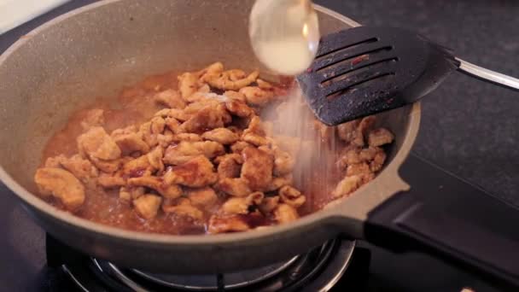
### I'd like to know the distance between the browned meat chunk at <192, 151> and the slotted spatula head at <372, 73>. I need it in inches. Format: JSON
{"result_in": 5.1}

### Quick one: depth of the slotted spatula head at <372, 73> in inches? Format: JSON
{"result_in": 20.9}

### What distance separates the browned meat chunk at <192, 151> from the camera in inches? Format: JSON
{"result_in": 21.1}

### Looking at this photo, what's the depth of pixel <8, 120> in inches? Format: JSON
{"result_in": 21.7}

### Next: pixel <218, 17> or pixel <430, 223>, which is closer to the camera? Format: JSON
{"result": "pixel <430, 223>"}

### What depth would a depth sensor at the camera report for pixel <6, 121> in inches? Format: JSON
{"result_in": 21.6}

